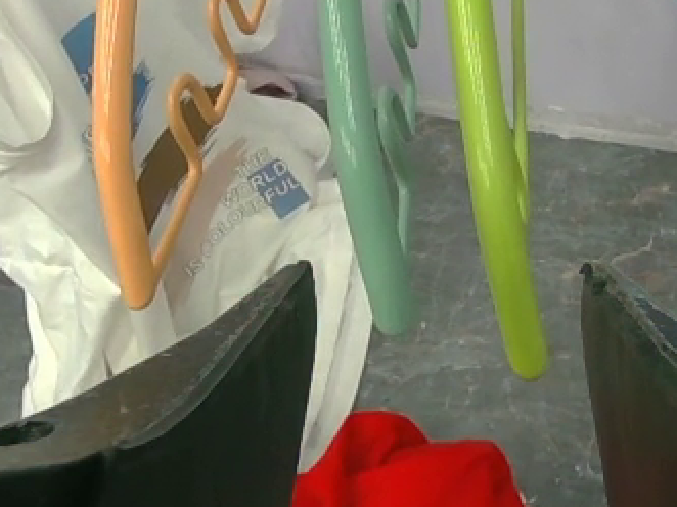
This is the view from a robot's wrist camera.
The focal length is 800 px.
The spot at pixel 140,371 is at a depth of 0.100 meters.
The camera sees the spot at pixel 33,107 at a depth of 0.498 meters.
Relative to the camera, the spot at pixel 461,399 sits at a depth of 0.585 meters.
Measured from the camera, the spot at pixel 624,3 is 0.577 meters away.
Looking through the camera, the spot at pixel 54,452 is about 0.073 meters away.
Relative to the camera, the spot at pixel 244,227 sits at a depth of 0.655 meters.
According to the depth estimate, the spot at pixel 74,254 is 0.553 meters from the camera.
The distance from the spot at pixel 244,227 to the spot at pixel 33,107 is 0.201 meters.
